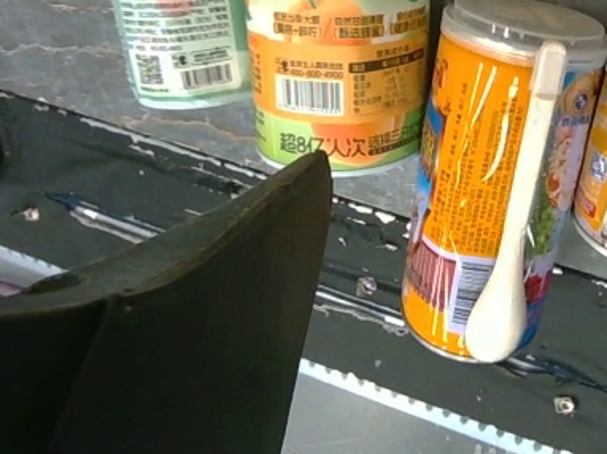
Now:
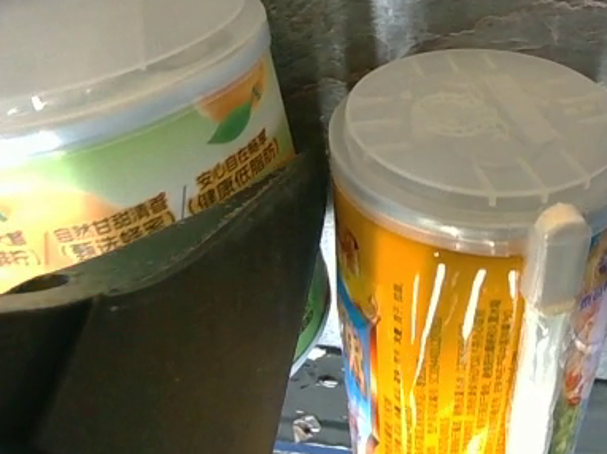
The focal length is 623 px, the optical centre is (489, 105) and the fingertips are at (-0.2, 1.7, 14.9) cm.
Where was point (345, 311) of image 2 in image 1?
[429, 123]
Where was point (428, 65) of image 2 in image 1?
out of view
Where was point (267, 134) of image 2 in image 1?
[425, 10]
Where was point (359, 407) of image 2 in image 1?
[423, 191]
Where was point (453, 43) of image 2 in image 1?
out of view
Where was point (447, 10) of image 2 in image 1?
out of view
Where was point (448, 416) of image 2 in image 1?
[476, 183]
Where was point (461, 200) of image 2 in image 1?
[505, 33]
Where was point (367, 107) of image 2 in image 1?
out of view
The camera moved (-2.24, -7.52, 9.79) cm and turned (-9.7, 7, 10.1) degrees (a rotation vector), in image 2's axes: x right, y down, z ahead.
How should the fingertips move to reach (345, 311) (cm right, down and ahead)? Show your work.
Same point in image 1: (429, 123)
Lens distortion: small
Corrected for the turn = (429, 123) rotated by (9.7, -7, -10.1) degrees = (345, 34)
Parallax in y = 34 - 311 = -277 px
Pixels from centre = 34 - 105 = -71 px
Depth = (focal length * move down - pixels from centre * move ahead) / parallax = (623 * (-7.52) - (-71) * 9.79) / (-277) = (-4684.96 - (-695.09)) / (-277) = -3989.87 / (-277) = 14.4 cm
Right of the camera = (x - centre x) * depth / focal length = (345 - 489) * 14.4 / 623 = -3.3 cm
Down from the camera = (y - centre y) * depth / focal length = (311 - 105) * 14.4 / 623 = 4.8 cm
From the fingertips = (right, down, depth) - fingertips = (-3.3, 4.8, 14.4) - (-0.2, 1.7, 14.9) = (-3.1, 3.1, -0.5) cm
Between the fingers? maybe
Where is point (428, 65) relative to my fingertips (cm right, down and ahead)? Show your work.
Same point in image 1: out of view, so can't triangulate
Depth ~ 15.0 cm
Right of the camera = (x - centre x) * depth / focal length = (428 - 489) * 15.0 / 623 = -1.5 cm
Down from the camera = (y - centre y) * depth / focal length = (65 - 105) * 15.0 / 623 = -1.0 cm
From the fingertips = (right, down, depth) - fingertips = (-1.5, -1.0, 15.0) - (-0.2, 1.7, 14.9) = (-1.3, -2.7, 0.1) cm
Between the fingers? no
